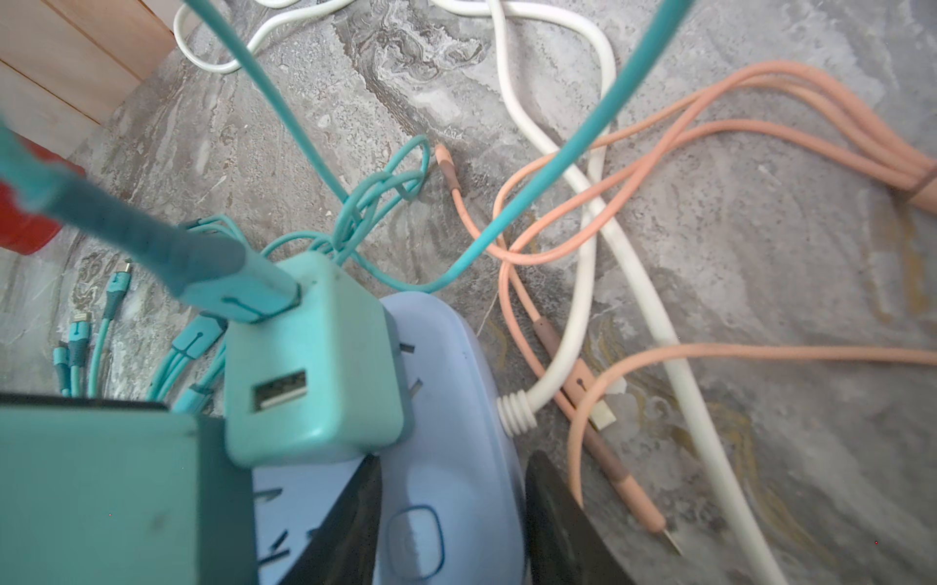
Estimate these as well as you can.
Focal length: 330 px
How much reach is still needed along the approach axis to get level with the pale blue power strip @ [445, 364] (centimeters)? It's 1.9 cm.
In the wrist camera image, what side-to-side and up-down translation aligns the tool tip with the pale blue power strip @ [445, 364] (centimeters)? The move is 0.1 cm right and 2.1 cm up.
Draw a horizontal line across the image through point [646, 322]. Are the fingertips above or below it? The fingertips appear below point [646, 322] in the image.
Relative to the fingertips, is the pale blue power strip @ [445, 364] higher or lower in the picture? The pale blue power strip @ [445, 364] is higher in the picture.
